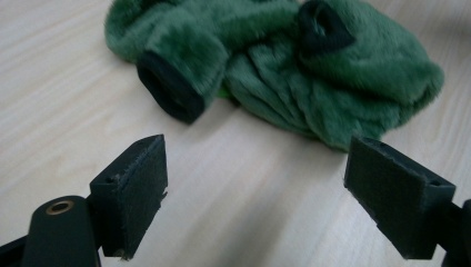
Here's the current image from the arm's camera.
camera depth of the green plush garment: 12.8 cm
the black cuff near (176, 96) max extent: 4.7 cm
